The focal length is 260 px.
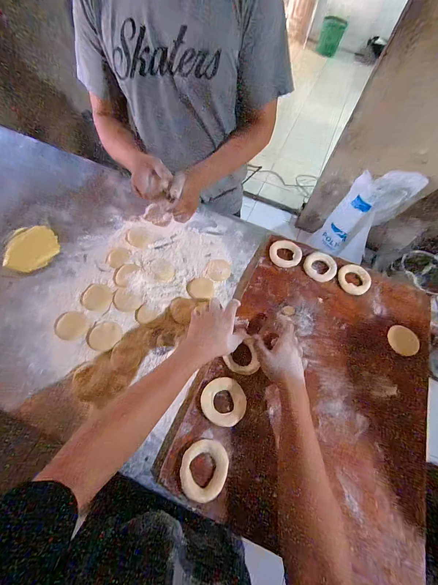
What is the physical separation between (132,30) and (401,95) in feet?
4.779

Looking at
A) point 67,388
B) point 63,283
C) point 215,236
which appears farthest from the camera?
point 215,236

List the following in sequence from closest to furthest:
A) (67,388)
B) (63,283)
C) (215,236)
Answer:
(67,388) < (63,283) < (215,236)

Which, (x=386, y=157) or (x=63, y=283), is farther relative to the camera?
(x=386, y=157)

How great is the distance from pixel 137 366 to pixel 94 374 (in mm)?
79

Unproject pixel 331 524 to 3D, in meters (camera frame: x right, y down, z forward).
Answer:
(0.149, 0.307, 0.343)

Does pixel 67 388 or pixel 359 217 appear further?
pixel 359 217

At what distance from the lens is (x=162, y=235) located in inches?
27.92

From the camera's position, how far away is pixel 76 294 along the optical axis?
1.945 feet

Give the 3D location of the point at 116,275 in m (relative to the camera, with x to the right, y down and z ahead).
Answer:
(-0.246, -0.041, 0.624)

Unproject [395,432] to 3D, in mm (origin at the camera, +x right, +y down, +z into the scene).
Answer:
(344, 272, 505)

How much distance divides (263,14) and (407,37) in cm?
124.9

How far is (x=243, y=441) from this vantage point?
1.491 feet

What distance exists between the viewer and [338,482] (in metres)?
0.444

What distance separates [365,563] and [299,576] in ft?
0.504

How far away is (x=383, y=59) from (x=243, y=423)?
1.829m

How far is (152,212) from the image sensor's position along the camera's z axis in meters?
0.749

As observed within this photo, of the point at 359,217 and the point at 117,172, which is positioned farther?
the point at 359,217

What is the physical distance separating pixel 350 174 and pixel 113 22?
60.55 inches

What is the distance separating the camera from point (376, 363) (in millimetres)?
560

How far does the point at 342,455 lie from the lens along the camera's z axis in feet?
1.516

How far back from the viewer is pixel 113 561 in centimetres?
35.4

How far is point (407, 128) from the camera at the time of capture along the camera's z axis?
1.398 metres
